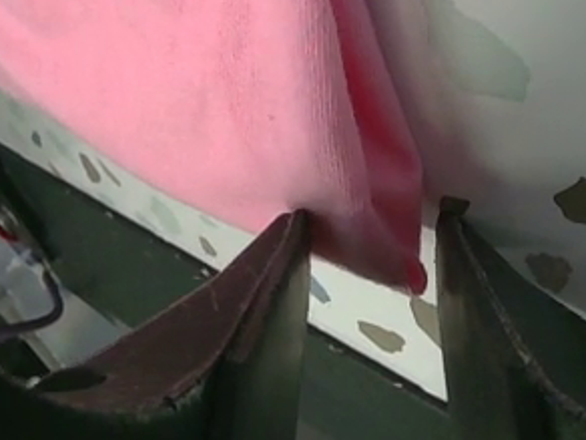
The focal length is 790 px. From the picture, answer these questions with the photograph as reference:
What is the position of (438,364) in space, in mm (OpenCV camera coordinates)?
(36, 36, 198)

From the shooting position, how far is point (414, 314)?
0.19 metres

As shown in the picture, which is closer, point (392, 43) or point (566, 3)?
point (566, 3)

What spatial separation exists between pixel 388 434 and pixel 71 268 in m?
0.27

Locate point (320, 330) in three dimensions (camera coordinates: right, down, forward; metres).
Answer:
(0.009, 0.033, 0.244)

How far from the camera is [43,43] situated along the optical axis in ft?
0.57

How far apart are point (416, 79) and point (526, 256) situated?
0.04 metres

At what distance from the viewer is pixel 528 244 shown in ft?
0.44

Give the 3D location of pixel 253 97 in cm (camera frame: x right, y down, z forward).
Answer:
(-0.6, -2.0, 12.9)

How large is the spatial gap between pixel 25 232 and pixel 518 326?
0.41m

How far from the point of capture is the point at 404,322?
19.5cm

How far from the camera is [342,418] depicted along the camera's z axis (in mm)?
282

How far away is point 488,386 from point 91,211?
292mm

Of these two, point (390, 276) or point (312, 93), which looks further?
point (390, 276)

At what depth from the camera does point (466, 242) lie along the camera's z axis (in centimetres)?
12.0

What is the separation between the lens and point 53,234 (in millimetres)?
444

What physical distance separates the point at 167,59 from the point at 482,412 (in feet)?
0.28

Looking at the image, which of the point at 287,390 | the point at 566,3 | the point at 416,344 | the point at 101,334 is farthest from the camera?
the point at 101,334

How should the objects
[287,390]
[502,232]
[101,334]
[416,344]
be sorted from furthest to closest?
[101,334]
[416,344]
[502,232]
[287,390]

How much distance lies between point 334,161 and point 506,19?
0.122 ft

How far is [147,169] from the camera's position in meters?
0.18

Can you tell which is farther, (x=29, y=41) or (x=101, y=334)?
(x=101, y=334)

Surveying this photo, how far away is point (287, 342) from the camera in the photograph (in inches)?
4.43
